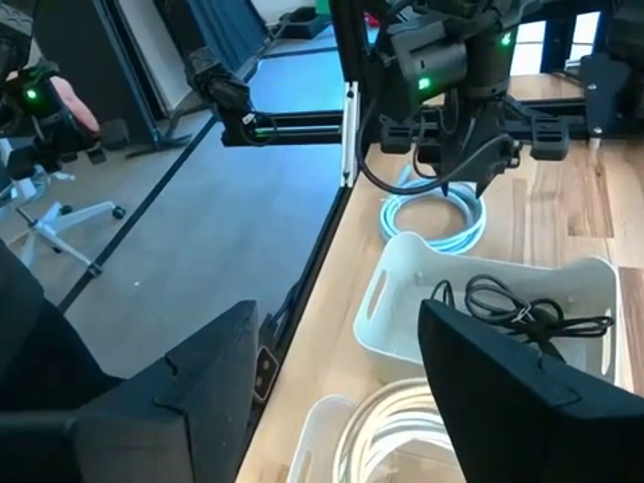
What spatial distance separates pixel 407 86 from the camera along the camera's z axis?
1.208ft

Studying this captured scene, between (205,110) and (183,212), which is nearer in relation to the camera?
(183,212)

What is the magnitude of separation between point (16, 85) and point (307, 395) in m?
0.46

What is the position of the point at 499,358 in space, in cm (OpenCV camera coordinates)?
(3.0, 2.0, 7.4)

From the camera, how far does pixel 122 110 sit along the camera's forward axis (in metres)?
2.74

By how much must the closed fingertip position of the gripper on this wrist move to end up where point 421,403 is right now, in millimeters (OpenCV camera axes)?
(70, 104, 224)

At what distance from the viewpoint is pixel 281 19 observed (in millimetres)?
3418

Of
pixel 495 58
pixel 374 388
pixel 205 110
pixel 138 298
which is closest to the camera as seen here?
pixel 495 58

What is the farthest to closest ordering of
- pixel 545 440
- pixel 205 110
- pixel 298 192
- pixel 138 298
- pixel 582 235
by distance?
pixel 205 110 > pixel 298 192 > pixel 138 298 > pixel 582 235 > pixel 545 440

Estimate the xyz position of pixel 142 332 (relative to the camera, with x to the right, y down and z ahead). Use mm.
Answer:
(-722, 364, 1718)

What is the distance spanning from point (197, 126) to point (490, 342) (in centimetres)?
307.6

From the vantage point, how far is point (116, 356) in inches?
65.45

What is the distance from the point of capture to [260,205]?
6.947 ft

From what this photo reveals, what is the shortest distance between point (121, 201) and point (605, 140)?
2.41m

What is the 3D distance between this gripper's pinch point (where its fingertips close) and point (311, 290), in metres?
0.43

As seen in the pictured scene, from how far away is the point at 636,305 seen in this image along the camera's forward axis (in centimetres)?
42.7

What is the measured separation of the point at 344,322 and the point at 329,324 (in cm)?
1.7

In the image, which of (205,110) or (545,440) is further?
(205,110)

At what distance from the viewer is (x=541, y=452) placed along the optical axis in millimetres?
62

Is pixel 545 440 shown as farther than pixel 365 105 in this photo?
No

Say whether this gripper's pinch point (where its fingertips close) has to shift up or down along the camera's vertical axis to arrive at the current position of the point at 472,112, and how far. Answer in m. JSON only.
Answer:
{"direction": "up", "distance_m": 0.137}

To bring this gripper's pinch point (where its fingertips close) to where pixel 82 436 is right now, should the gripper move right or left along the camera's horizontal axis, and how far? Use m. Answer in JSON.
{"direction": "left", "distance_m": 0.025}

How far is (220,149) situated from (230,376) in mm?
2663

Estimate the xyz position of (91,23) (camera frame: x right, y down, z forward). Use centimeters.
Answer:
(-130.2, -123.3, 238.5)

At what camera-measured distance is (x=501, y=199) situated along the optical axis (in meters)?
0.57

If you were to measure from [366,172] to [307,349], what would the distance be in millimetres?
264

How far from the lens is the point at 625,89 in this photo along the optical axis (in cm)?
57.0
